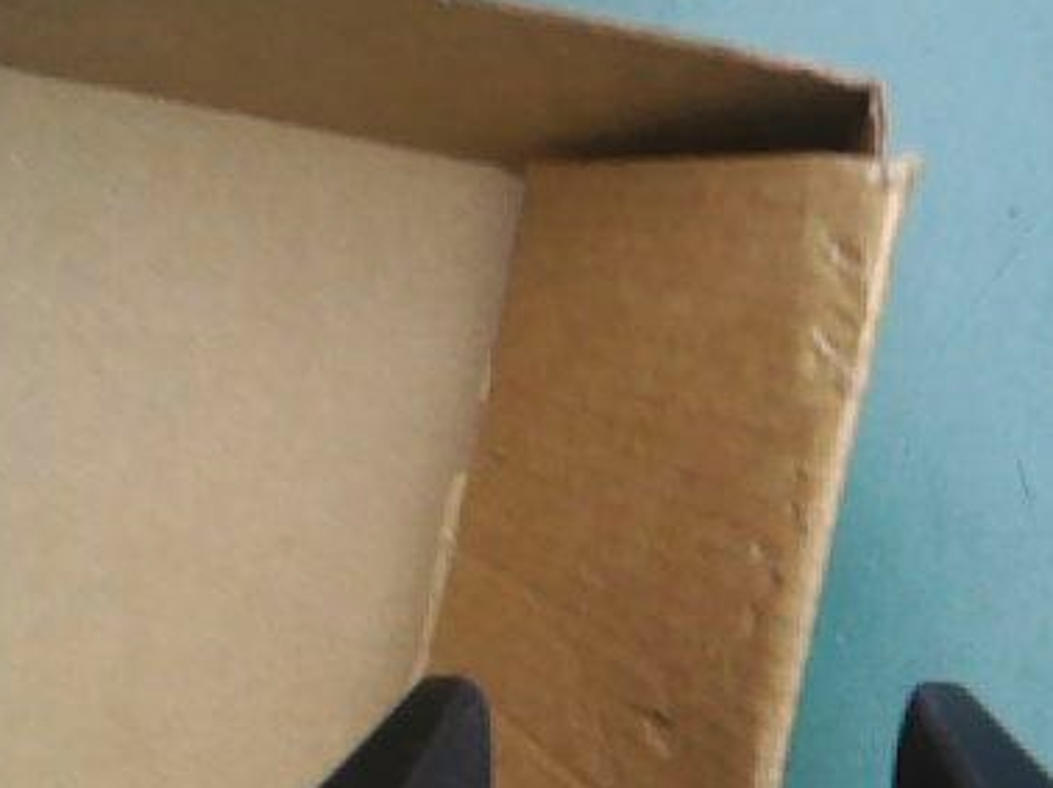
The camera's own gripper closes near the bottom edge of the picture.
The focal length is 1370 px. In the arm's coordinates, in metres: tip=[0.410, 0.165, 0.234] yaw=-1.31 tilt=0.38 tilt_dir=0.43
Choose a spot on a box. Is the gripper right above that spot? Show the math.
Box: pixel (293, 335)
Spot straight below the gripper: (713, 671)
Offset right in the image ≈ -0.088 m
Offset up in the image ≈ 0.048 m
Image right, in the arm's axes = (cos(yaw), sin(yaw)) = (cos(-1.31), sin(-1.31)) = (0.258, -0.966)
Image up, in the arm's axes = (-sin(yaw), cos(yaw)) = (0.966, 0.258)
Move = offset right × image right + offset up × image up = -0.088 × (0.258, -0.966) + 0.048 × (0.966, 0.258) = (0.024, 0.097) m
Target = tip + move = (0.410, 0.165) + (0.024, 0.097) = (0.434, 0.262) m
Distance to move = √(0.024² + 0.097²) = 0.100 m
Lined up (within 0.02 m)? 0.100 ≥ 0.02, so no
